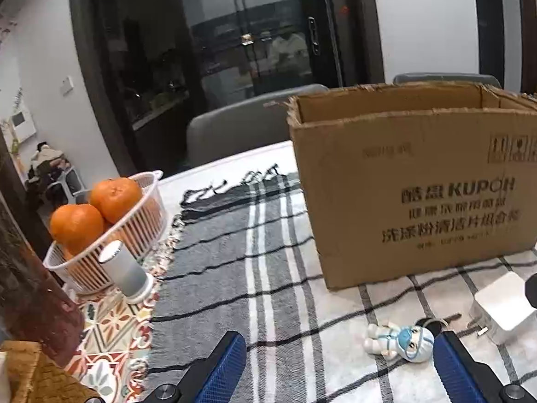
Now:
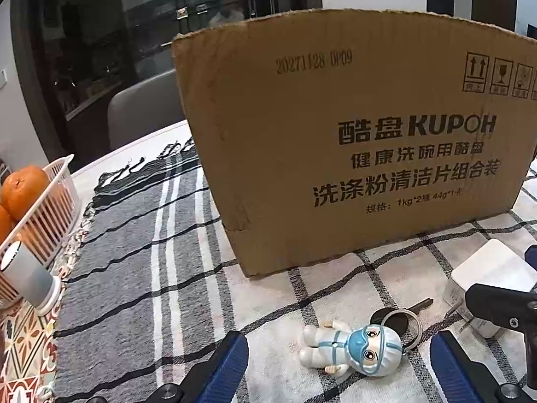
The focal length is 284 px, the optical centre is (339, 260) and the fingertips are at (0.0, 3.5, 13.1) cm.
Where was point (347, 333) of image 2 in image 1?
[398, 330]
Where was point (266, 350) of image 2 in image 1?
[339, 340]
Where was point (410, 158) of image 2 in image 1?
[449, 211]
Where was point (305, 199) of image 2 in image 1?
[375, 238]
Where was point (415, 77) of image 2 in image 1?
[453, 157]
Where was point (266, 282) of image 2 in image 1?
[342, 293]
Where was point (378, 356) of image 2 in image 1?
[417, 346]
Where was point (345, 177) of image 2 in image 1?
[404, 224]
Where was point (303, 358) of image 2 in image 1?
[366, 345]
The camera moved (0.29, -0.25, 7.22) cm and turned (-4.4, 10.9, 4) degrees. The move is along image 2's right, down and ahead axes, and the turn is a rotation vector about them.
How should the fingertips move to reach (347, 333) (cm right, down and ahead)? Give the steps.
In image 1: (398, 330)
Lens distortion: small
With the camera's turn undone = (398, 330) rotated by (4.4, -10.9, -4) degrees = (346, 304)
Shift in y = 304 - 333 = -29 px
Pixels from centre = 304 - 260 = 44 px
Depth = (focal length * move down - pixels from centre * move ahead) / shift = (284 * (-0.25) - 44 * 7.22) / (-29) = (-71 - 317.68) / (-29) = -388.68 / (-29) = 13.4 cm
Right of the camera = (x - centre x) * depth / focal length = (347 - 339) * 13.4 / 284 = 0.4 cm
Down from the camera = (y - centre y) * depth / focal length = (333 - 260) * 13.4 / 284 = 3.4 cm
From the fingertips = (right, down, depth) - fingertips = (0.4, 3.4, 13.4) - (0.0, 3.5, 13.1) = (0.4, -0.1, 0.3) cm
Between the fingers? yes
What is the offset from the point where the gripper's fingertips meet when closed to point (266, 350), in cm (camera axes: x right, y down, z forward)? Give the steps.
In image 1: (339, 340)
Lens distortion: too large to triangulate
Depth by eye: about 15.3 cm
Right of the camera: about -4.2 cm
Down from the camera: about 5.1 cm
From the fingertips = (right, down, depth) - fingertips = (-4.2, 5.1, 15.3) - (0.0, 3.5, 13.1) = (-4.2, 1.6, 2.2) cm
Between the fingers? no
